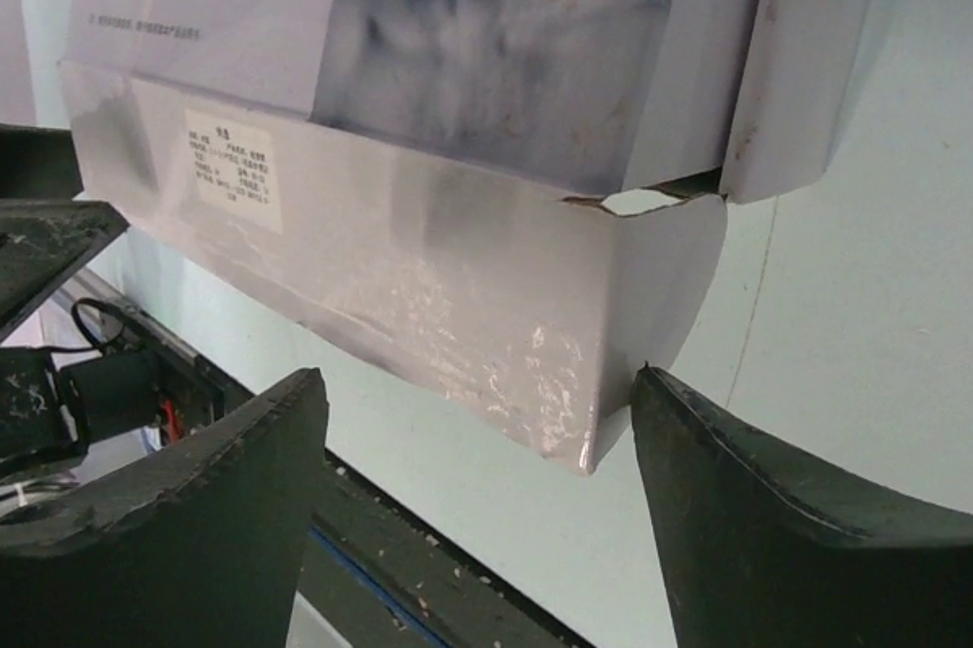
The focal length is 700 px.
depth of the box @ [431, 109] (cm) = 14
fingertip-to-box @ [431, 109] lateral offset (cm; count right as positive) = -1
